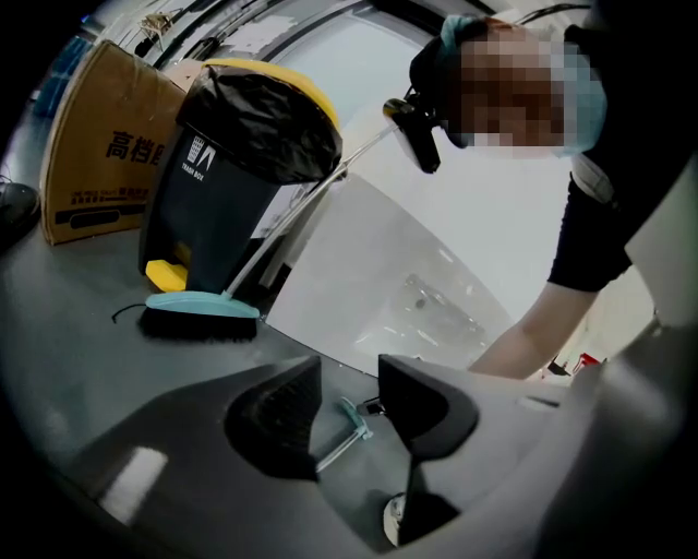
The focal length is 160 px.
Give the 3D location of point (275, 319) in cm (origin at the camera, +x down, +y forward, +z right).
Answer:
(12.3, 45.2, -22.9)

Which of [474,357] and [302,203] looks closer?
[302,203]

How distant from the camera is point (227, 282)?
1.023ft

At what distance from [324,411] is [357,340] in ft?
0.734

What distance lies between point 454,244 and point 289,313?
69.1cm

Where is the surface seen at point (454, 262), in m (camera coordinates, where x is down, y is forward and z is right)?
(-0.044, 0.428, 0.291)

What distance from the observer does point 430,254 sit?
418mm

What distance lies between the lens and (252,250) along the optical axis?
32.4cm

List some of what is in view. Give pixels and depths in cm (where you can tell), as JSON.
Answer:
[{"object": "white panel", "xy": [414, 273], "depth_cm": 43.4}, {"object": "cardboard box", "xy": [104, 142]}, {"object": "teal broom", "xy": [202, 311], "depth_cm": 27.1}, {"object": "grip", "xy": [351, 420]}, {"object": "yellow lid", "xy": [292, 79]}]

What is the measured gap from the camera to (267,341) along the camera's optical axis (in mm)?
409

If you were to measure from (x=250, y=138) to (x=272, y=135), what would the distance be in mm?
34

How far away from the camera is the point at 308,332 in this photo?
1.555ft

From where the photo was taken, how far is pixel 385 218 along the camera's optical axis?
15.06 inches

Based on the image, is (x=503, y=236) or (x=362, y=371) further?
(x=503, y=236)

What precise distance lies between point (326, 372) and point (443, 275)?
0.450 m

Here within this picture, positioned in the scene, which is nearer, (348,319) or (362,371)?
(348,319)

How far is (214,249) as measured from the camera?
0.833ft

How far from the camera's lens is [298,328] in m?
0.467
